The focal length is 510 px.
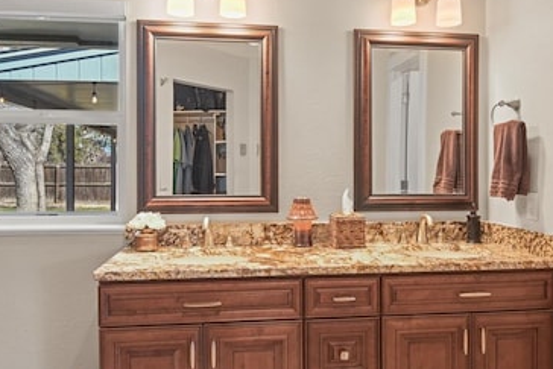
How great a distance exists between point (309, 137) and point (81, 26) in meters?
1.29

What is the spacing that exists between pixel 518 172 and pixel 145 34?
1.92m

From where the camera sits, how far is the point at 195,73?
2.58m

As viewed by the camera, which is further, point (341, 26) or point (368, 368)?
point (341, 26)

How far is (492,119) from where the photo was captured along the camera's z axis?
104 inches

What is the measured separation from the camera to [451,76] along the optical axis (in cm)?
266

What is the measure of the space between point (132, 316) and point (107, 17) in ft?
4.80

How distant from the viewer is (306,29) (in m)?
2.61

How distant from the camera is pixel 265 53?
8.47 feet

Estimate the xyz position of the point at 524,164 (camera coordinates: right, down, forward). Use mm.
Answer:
(1161, -93, 2311)

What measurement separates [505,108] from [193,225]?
1692 millimetres

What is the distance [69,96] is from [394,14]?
1.70 m

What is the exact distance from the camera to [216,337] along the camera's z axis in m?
2.06

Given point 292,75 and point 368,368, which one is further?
point 292,75

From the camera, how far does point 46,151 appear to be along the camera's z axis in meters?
2.66

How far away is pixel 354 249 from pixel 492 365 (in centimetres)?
76

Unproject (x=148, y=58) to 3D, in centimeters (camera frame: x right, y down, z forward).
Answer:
(-63, -63, 254)

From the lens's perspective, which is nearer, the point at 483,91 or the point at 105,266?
the point at 105,266

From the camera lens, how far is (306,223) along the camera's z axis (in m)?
2.51

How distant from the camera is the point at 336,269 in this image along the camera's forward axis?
2.07 metres

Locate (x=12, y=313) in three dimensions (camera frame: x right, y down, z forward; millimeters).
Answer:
(-1269, 619, 2592)
